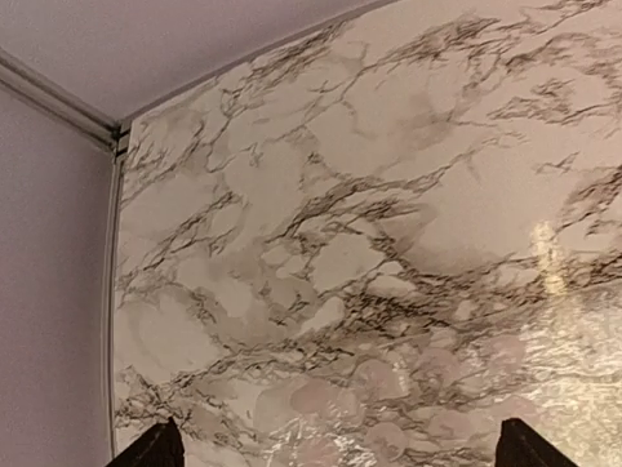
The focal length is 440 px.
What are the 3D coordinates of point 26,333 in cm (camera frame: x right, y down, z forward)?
(-30.3, 10.7, 38.9)

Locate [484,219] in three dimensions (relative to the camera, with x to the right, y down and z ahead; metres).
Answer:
(0.118, -0.009, 0.280)

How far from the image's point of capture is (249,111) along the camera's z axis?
0.415 m

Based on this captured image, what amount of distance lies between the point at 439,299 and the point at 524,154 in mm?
119

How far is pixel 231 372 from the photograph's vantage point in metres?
0.342

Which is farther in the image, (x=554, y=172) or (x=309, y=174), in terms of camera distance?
(x=309, y=174)

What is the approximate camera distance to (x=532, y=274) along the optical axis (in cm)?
25.5

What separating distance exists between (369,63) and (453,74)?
7.9 cm

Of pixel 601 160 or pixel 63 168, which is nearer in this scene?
pixel 601 160

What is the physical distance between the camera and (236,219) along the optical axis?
1.255 feet

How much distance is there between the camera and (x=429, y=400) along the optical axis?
0.264 metres

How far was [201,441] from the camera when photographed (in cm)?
33.7

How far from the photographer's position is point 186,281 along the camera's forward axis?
392 mm

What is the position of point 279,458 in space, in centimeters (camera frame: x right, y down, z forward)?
(-2.5, 17.1, 30.1)

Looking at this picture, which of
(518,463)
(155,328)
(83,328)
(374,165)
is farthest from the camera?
(83,328)

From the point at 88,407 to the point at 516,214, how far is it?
0.461 metres

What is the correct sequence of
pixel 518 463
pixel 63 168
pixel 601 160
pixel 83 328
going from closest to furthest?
pixel 518 463, pixel 601 160, pixel 83 328, pixel 63 168

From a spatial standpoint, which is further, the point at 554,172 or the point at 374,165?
the point at 374,165

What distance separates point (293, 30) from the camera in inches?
16.59

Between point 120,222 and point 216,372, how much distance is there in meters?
0.224

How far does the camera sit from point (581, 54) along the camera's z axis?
0.271m

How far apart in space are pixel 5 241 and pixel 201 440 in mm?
294

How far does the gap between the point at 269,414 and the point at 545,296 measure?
8.55 inches
